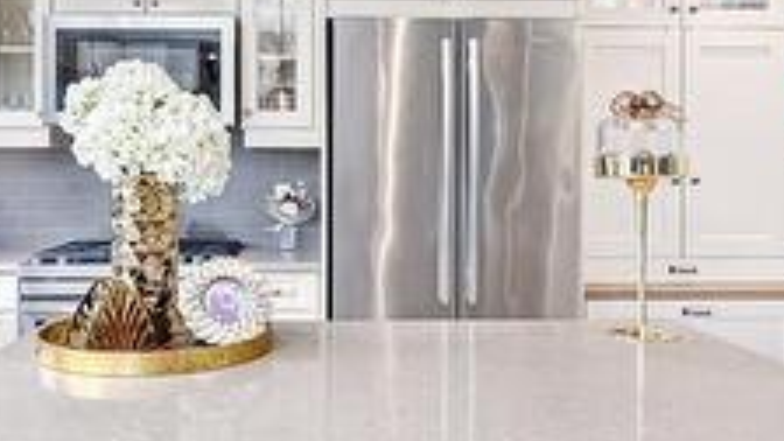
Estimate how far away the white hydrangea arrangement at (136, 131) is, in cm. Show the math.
Opposite edges: (60, 126), (227, 126)
Physical span ≈ 28.4 cm
Apparent span = 227 - 60 = 167 px
Focal length ≈ 960 px
Depth = focal length * physical span / apparent span = 960 * 28.4 / 167 = 163.3 cm
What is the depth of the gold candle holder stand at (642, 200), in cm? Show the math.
Opposite edges: (647, 164), (650, 341)
Physical span ≈ 33.2 cm
Apparent span = sqrt((650 - 647)^2 + (341 - 164)^2) = 177 px
Depth = focal length * physical span / apparent span = 960 * 33.2 / 177 = 180.1 cm
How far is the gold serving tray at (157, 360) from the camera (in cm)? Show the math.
Opposite edges: (36, 340), (269, 352)
Physical span ≈ 38.1 cm
Apparent span = sqrt((269 - 36)^2 + (352 - 340)^2) = 233 px
Depth = focal length * physical span / apparent span = 960 * 38.1 / 233 = 157.0 cm
